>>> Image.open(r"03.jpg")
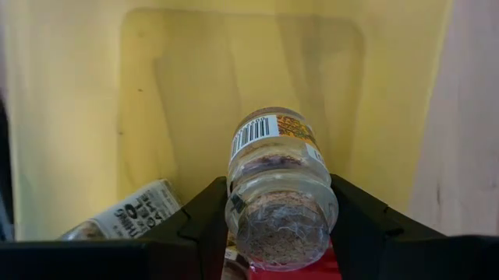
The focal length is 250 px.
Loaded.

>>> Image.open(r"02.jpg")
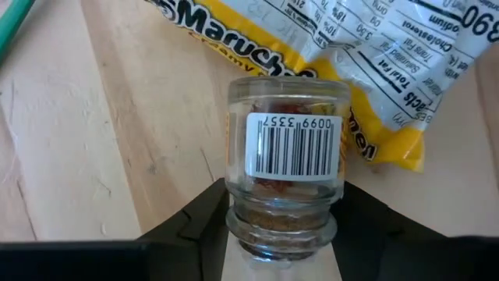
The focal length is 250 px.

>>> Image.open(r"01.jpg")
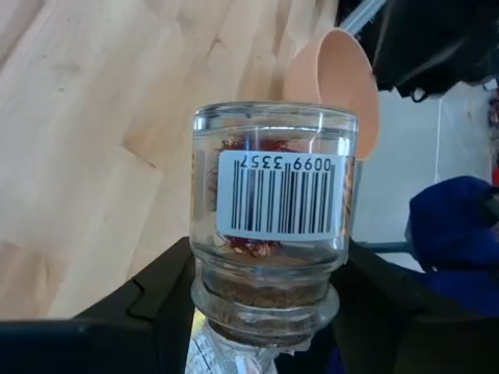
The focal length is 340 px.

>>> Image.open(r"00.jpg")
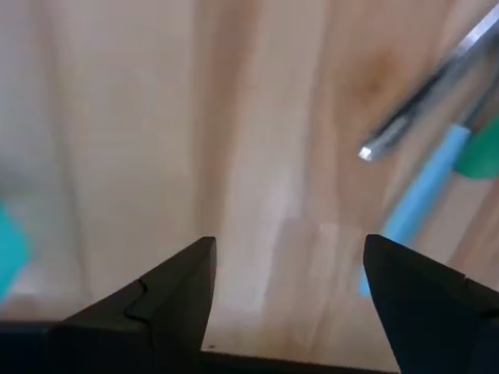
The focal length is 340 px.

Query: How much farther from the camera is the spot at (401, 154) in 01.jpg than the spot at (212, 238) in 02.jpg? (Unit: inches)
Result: 107.5
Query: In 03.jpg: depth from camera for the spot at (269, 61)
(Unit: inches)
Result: 6.6
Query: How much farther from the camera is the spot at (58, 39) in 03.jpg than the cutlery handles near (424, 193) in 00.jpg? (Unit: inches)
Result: 1.6
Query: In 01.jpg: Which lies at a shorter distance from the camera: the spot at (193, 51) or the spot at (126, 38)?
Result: spot at (126, 38)
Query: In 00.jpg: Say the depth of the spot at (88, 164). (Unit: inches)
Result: 6.0
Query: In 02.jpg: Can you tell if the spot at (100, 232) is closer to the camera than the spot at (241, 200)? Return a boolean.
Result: False
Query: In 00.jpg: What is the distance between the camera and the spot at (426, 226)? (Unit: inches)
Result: 6.2
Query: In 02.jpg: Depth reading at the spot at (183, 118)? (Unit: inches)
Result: 4.4
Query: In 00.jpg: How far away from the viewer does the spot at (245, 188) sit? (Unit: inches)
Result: 6.0
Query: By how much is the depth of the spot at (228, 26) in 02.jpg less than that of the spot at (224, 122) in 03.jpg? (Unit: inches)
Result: 3.8
